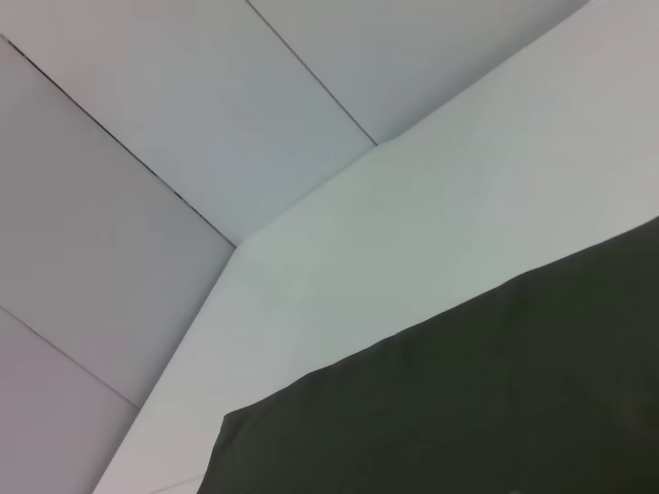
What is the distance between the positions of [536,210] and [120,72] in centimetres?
79.5

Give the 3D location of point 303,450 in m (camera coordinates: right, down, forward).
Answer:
(-0.029, 0.178, 0.553)

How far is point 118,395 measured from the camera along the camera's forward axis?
3.229 ft

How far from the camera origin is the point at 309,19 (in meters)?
0.911

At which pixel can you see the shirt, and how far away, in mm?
[484,402], 423 mm

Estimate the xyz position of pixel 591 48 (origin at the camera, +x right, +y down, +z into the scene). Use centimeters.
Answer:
(28.1, -22.0, 69.1)

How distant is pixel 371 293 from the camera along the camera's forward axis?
67.0 cm

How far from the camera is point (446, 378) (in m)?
0.473

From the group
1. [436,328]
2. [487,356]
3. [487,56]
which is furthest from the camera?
[487,56]

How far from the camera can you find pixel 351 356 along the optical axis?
23.77 inches

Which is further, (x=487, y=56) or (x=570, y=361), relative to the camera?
(x=487, y=56)

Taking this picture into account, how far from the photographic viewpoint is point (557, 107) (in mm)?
654

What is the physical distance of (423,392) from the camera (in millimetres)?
481

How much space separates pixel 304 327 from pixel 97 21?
0.638 m

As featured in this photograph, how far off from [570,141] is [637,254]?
0.655 feet

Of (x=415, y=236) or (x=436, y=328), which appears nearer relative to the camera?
(x=436, y=328)

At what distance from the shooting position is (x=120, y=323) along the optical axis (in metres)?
1.036

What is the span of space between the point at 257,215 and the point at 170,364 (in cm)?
32.4
